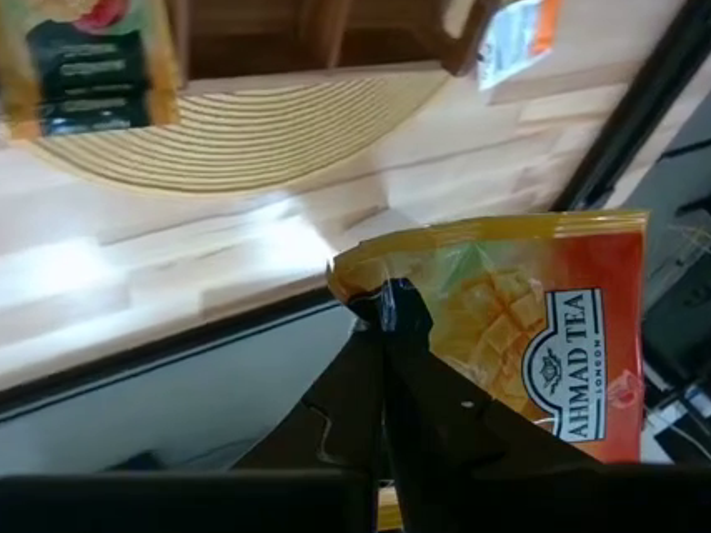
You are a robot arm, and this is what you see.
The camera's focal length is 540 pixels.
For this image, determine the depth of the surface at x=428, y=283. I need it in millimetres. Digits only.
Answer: 109
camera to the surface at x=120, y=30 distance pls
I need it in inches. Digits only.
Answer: 8.4
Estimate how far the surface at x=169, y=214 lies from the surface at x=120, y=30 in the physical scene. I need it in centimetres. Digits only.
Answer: 16.0
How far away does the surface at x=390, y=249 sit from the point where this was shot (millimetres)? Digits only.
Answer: 109
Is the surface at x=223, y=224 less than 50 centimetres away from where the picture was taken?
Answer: Yep.
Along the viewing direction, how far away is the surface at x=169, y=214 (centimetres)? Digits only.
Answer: 35.9
